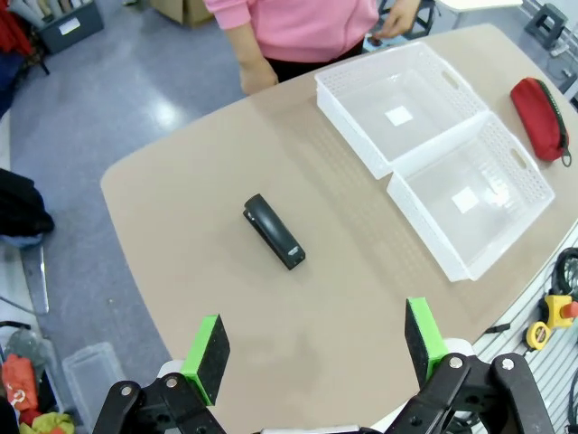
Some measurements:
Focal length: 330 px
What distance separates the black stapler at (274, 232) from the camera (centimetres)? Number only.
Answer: 46.0
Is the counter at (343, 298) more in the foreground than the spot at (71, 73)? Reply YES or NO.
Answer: YES.
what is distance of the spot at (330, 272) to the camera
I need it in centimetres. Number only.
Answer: 49.3
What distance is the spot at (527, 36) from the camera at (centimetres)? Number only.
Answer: 224.7
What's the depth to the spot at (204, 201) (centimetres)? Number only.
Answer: 52.4
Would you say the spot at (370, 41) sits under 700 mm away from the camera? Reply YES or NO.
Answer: NO.
